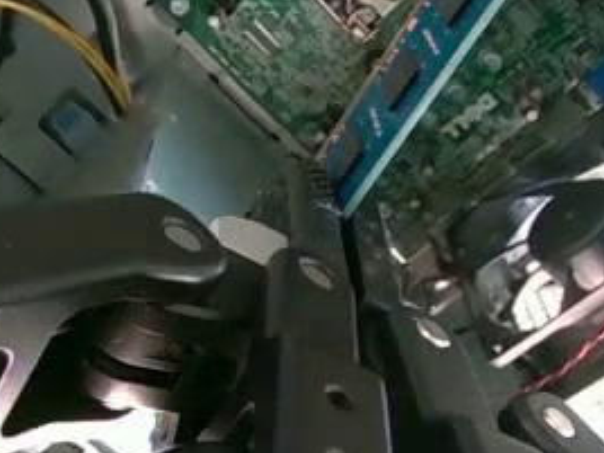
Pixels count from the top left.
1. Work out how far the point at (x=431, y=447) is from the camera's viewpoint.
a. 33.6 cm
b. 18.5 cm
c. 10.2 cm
c
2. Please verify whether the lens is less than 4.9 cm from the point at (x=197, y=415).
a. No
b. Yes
a
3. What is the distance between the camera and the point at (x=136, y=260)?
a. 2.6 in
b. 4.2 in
b
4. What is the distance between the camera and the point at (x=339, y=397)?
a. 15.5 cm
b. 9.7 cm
b
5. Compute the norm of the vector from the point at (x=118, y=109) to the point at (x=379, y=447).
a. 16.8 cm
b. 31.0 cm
b
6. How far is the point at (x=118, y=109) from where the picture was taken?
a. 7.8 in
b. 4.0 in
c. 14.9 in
c
